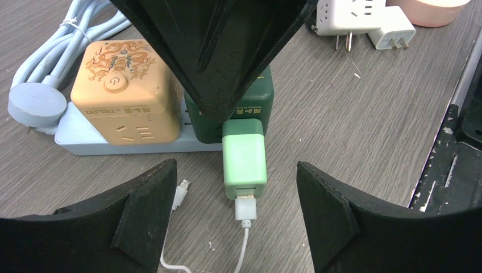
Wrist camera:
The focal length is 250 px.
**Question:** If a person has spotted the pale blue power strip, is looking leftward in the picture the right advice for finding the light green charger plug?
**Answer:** no

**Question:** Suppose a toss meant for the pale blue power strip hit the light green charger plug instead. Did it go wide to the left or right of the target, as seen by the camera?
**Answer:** right

